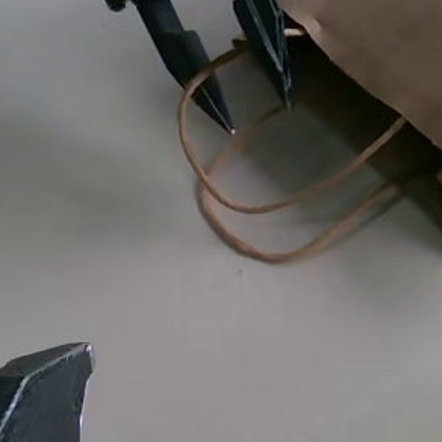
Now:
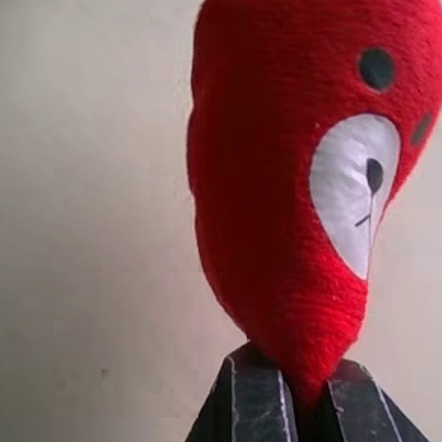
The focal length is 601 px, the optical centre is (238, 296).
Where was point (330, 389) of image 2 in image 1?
on the gripper
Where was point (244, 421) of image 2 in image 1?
on the gripper
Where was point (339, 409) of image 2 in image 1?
on the gripper
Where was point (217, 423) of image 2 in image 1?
on the gripper
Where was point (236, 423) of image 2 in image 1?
on the gripper
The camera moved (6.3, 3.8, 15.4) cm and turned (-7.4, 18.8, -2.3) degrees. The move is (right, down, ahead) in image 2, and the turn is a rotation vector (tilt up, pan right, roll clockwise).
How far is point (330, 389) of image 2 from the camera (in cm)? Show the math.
In image 1: it moves with the camera, so can't triangulate
Depth by eye: about 7.6 cm
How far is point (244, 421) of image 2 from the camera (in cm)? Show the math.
In image 1: it moves with the camera, so can't triangulate
Depth by eye: about 7.0 cm
